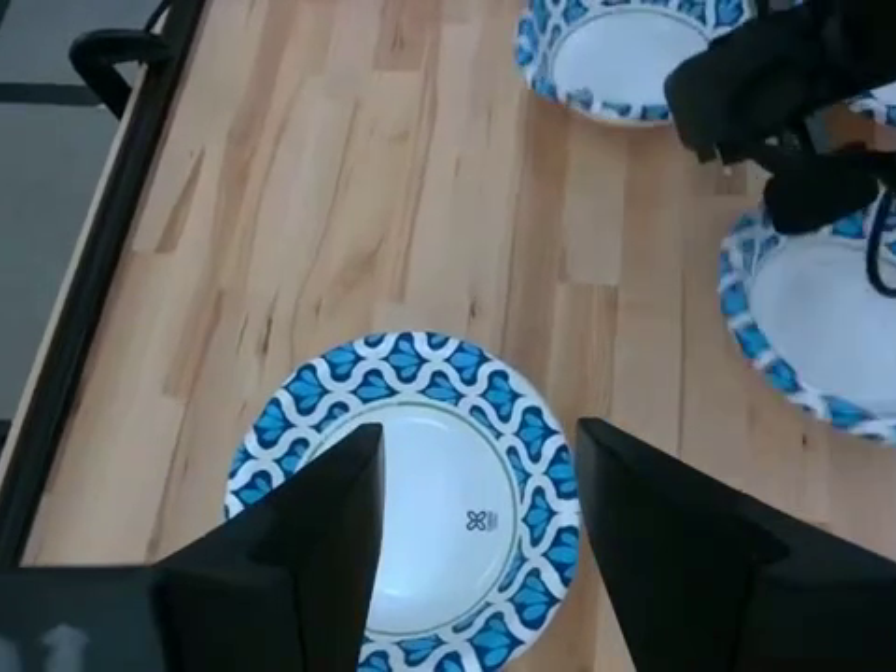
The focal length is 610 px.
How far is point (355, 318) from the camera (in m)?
0.454
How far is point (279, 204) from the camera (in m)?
0.496
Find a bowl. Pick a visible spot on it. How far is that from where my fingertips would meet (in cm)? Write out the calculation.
Where the fingertips would meet: pixel (476, 449), depth: about 11.0 cm
Bowl: pixel (482, 510), depth: about 33.9 cm
Ahead = object depth - fingertip depth = 33.9 - 11.0 = 22.9 cm
Right of the fingertips: about 2.5 cm
Down from the fingertips: about 7.5 cm
Total distance = sqrt(ahead^2 + right^2 + down^2) = sqrt(22.9^2 + 2.5^2 + 7.5^2) = 24.2 cm
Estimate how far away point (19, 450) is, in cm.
44.4
